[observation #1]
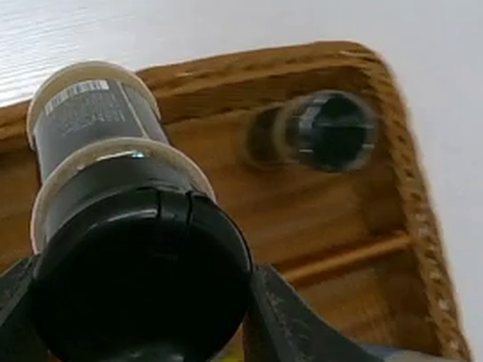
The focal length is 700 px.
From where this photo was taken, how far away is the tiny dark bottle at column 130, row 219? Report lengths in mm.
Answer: 120 millimetres
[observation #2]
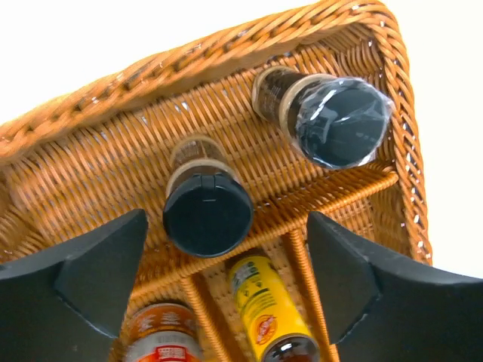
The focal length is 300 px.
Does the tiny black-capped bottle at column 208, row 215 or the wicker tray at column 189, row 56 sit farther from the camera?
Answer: the wicker tray
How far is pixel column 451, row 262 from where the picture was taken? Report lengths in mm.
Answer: 335 millimetres
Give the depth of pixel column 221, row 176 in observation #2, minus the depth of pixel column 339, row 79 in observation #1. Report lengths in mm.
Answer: -313 millimetres
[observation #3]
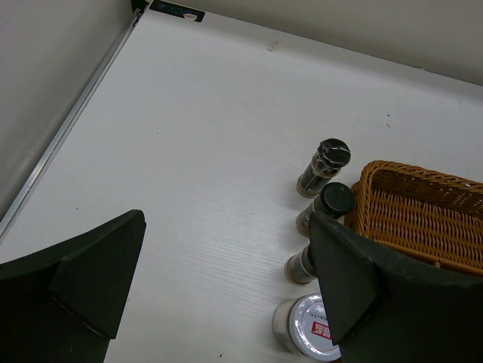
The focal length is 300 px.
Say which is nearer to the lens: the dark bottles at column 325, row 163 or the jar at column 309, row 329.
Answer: the jar
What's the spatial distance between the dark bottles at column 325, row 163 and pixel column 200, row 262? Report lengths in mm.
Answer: 205 millimetres
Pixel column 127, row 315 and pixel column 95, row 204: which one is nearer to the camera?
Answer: pixel column 127, row 315
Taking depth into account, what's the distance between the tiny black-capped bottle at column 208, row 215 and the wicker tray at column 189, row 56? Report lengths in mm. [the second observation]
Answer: 90 millimetres
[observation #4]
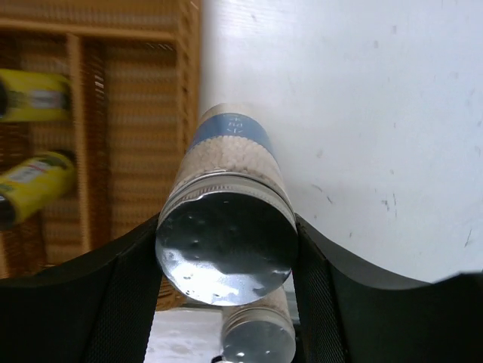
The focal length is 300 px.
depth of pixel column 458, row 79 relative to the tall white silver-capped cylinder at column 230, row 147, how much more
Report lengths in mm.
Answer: 170 millimetres
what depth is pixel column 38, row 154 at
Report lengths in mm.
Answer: 316 millimetres
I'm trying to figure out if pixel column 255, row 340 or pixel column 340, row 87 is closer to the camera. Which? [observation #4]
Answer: pixel column 255, row 340
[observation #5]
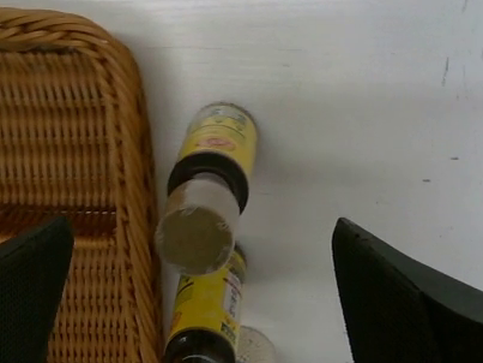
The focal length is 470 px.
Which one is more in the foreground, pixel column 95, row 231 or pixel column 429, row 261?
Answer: pixel column 95, row 231
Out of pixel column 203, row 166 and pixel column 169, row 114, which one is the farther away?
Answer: pixel column 169, row 114
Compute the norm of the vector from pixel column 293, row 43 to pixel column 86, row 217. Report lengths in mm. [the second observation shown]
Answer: 195 millimetres
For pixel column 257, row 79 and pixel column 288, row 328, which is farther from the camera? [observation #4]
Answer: pixel column 257, row 79
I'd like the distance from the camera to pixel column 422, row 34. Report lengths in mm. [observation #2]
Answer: 245 millimetres
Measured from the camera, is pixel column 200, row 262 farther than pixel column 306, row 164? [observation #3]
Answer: no
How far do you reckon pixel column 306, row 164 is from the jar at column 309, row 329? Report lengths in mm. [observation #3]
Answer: 260 millimetres
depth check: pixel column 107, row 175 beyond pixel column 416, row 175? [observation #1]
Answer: no
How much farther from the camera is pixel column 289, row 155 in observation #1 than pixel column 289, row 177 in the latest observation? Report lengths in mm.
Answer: 69 millimetres
